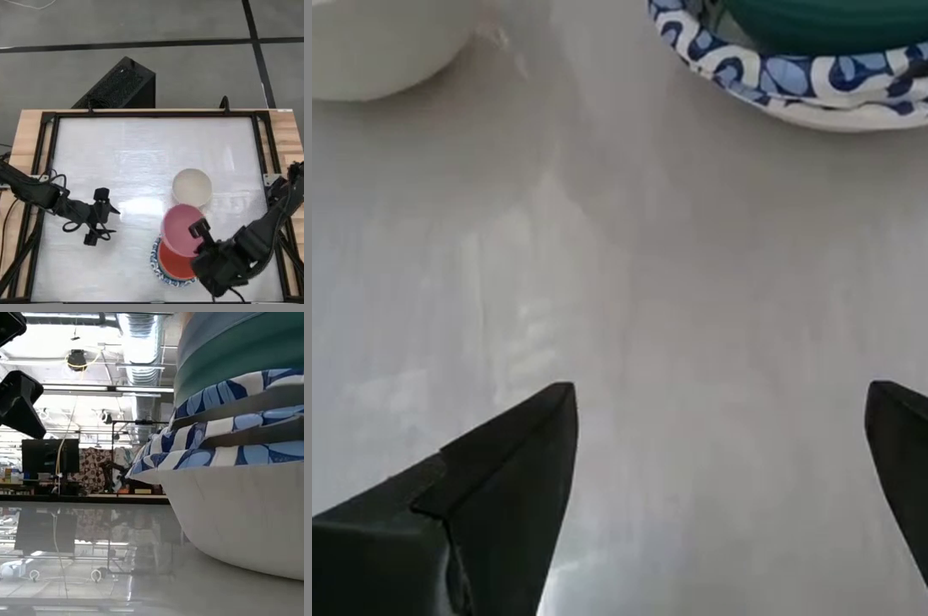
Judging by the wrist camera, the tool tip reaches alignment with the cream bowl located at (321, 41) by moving up.
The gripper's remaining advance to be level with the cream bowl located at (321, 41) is 0.16 m.
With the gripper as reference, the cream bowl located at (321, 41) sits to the left.
